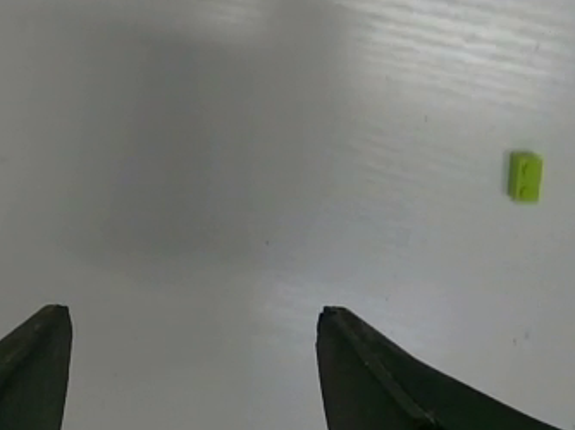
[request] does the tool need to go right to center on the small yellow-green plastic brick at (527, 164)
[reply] yes
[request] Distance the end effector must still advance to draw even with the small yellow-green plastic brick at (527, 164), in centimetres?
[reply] 8.7
